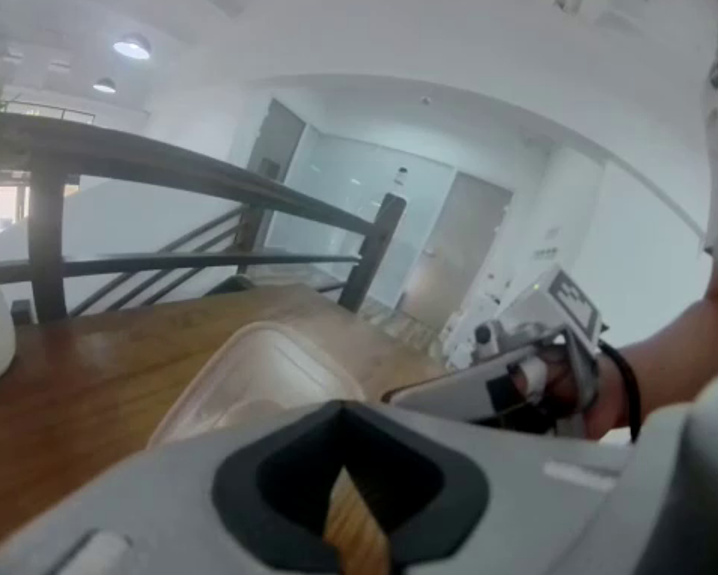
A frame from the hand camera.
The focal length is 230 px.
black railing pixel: <371, 249>
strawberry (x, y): no strawberry in view
